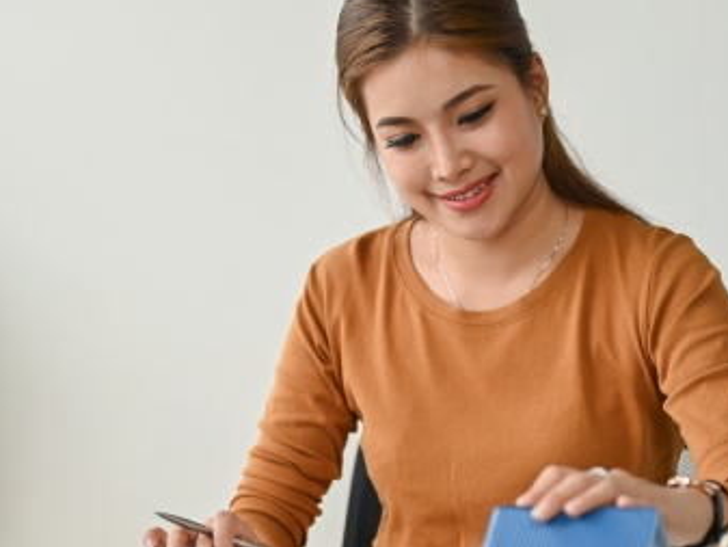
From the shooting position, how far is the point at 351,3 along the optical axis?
191 cm

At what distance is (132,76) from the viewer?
366 cm

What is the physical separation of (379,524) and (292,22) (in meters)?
1.62

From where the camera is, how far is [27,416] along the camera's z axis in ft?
12.2

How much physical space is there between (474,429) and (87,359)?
6.17 ft

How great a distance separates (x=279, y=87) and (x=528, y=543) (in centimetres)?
248

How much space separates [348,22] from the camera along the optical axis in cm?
189

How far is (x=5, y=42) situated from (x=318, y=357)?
192 centimetres

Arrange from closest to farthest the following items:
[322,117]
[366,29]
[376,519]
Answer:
[366,29] < [376,519] < [322,117]

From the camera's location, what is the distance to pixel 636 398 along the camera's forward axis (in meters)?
1.91

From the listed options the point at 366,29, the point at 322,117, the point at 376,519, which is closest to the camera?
the point at 366,29

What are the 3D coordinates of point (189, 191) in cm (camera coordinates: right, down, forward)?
(-37, -17, 362)

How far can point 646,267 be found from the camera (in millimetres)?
1901

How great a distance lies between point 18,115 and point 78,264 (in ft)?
1.16

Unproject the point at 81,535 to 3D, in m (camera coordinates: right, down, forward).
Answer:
(-0.61, 0.56, 3.69)

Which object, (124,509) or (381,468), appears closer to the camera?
(381,468)

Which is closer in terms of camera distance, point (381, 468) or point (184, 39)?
point (381, 468)

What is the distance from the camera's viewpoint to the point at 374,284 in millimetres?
2081

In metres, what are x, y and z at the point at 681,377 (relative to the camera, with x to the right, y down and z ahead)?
(0.33, 0.11, 1.81)

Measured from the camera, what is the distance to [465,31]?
1800mm

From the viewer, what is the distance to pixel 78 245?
3.70 meters

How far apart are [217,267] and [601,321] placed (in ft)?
5.84

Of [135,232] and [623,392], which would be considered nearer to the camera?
[623,392]
